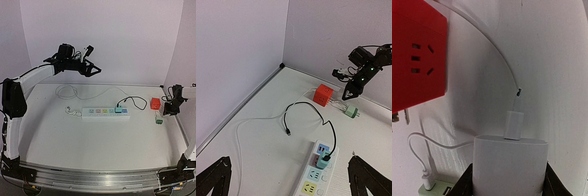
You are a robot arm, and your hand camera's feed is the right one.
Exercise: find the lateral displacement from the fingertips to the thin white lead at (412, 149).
Left: 0.093m
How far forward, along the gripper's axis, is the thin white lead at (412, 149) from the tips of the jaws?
0.017m
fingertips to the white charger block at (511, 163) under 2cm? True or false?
False
